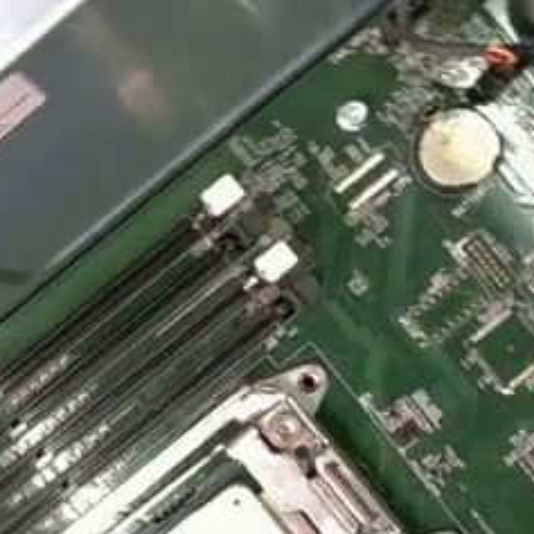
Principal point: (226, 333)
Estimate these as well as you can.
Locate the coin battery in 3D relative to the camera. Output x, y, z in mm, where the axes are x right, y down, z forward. (58, -46, 224)
